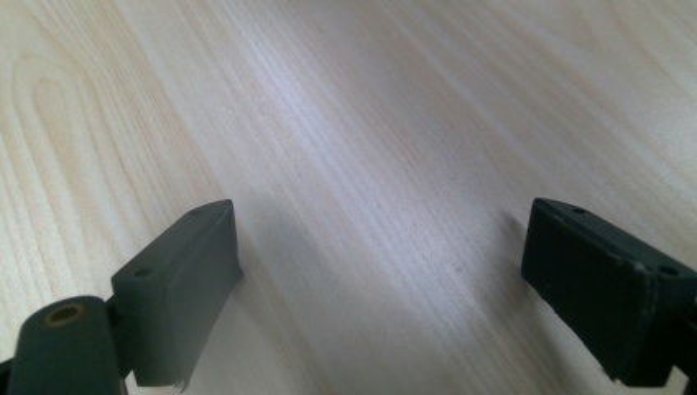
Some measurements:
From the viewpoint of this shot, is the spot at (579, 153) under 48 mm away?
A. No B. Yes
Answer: A
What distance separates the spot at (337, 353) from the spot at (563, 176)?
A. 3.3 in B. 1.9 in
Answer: A
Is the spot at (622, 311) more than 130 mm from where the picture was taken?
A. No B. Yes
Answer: A
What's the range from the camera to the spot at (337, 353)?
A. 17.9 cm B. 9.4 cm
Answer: B
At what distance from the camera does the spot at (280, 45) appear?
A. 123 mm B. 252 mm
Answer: A
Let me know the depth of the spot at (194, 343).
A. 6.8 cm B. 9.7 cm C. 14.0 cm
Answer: A
